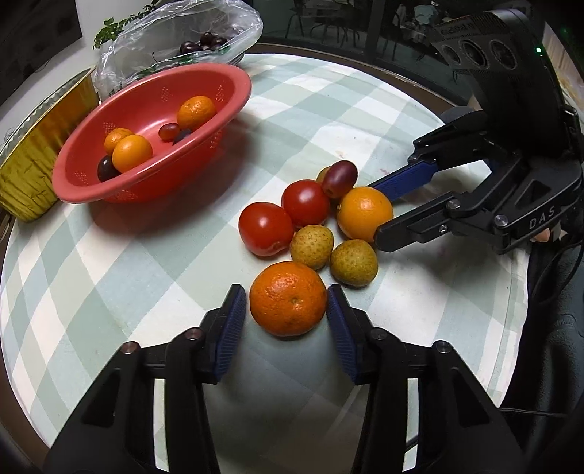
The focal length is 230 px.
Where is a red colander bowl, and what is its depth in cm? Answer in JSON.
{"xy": [234, 78], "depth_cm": 15.7}
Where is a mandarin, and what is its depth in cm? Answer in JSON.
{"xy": [288, 298], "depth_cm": 9.7}
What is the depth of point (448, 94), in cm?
133.0
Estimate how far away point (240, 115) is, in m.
0.210
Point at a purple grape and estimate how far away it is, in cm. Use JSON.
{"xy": [340, 179], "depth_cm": 12.6}
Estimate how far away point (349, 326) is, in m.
0.081
